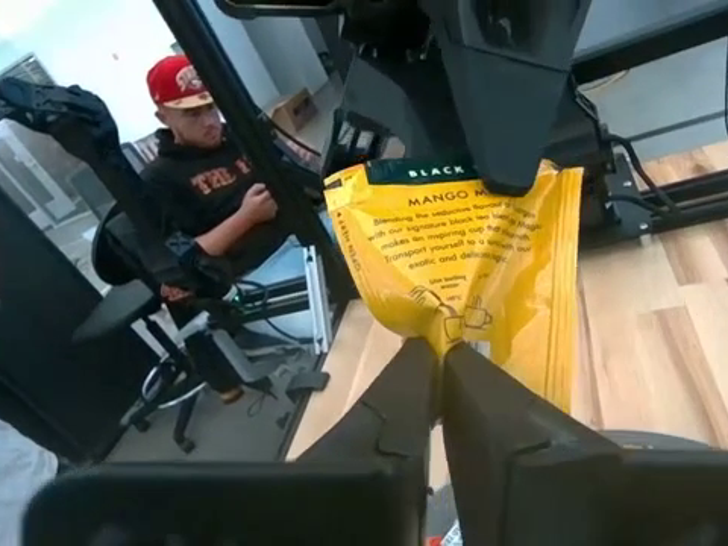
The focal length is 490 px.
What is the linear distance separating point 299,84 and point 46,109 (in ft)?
17.803

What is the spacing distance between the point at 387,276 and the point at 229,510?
0.076m

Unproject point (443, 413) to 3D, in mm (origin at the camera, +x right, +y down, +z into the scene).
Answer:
(16, 28, 96)

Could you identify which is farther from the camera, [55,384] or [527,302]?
[55,384]

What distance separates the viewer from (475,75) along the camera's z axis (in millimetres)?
117

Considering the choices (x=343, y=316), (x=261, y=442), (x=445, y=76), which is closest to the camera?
(x=445, y=76)

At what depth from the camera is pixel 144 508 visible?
3.6 cm

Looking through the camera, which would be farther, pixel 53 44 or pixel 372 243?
pixel 53 44

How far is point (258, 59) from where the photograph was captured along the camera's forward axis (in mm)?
5510

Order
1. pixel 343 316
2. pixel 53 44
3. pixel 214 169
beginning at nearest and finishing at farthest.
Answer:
pixel 343 316 → pixel 214 169 → pixel 53 44

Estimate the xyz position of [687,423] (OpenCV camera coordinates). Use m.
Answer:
(0.258, 0.120, 0.375)

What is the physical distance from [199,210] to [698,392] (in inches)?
53.06

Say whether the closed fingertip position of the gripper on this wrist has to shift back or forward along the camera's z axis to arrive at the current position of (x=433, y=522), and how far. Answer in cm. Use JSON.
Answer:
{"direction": "forward", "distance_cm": 29.6}

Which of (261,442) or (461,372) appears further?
(261,442)

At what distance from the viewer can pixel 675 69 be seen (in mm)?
2735

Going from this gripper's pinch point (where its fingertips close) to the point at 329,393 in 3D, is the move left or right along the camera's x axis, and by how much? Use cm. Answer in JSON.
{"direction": "left", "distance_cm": 5.7}

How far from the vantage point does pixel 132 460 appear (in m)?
2.012

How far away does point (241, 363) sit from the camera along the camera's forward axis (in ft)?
4.969

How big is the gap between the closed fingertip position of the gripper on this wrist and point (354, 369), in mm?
516

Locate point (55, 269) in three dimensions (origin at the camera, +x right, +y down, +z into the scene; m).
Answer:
(-1.302, -0.016, 2.136)

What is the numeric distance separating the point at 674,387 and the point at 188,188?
1.353m

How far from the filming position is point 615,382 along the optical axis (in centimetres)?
43.4

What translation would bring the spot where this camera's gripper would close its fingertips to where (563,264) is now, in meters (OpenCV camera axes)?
(0.033, -0.021, 0.010)

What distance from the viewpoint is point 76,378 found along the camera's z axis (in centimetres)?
212.9

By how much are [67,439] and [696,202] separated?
233.8 centimetres

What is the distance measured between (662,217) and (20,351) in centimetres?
225.9

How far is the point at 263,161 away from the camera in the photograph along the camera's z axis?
2.076ft
